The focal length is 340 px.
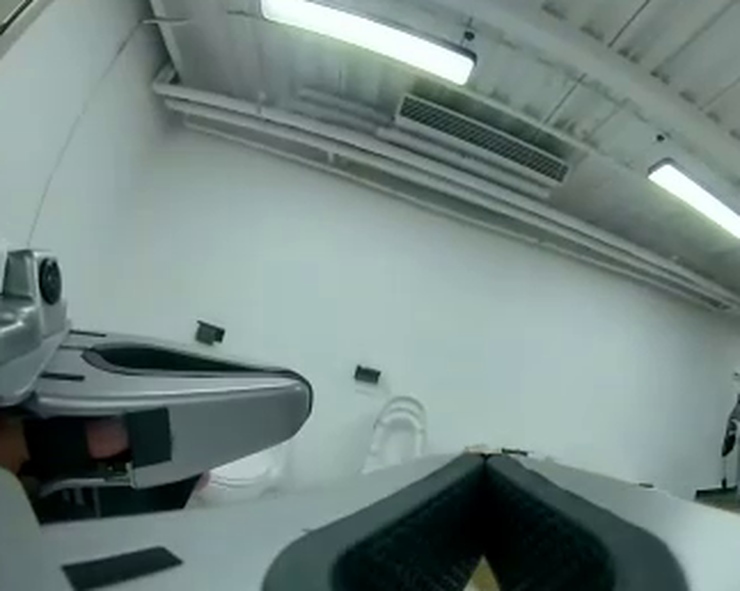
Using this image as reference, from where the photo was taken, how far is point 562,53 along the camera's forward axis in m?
1.318

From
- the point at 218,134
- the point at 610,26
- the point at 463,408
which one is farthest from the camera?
the point at 218,134

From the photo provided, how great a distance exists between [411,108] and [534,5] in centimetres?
99.9

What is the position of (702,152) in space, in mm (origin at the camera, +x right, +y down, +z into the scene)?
(2190, -1025, 1544)

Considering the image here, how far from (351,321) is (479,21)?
83.84 inches

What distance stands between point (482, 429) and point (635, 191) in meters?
2.331

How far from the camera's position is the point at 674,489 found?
2.318 meters

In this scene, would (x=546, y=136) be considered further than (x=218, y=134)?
No

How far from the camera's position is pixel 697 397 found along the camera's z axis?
8.374 ft

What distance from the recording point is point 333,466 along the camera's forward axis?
7.869 feet

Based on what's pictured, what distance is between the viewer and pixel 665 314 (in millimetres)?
2764

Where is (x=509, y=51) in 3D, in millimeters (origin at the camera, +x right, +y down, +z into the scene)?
(707, -1412, 1618)

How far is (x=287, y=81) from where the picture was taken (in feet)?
8.355

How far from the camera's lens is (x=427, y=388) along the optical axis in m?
2.547

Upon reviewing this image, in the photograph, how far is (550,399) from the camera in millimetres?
2539

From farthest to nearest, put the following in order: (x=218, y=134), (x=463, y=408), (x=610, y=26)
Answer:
(x=218, y=134) > (x=463, y=408) > (x=610, y=26)

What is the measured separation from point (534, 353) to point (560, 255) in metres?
0.993

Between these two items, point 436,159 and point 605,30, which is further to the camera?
point 436,159

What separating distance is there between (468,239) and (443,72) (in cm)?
150.3

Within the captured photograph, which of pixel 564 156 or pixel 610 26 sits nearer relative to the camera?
pixel 610 26

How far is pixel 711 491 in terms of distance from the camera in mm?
2276

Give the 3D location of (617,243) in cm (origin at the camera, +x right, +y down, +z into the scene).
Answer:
(203.1, -44.3, 237.7)

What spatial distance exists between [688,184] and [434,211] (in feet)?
6.486
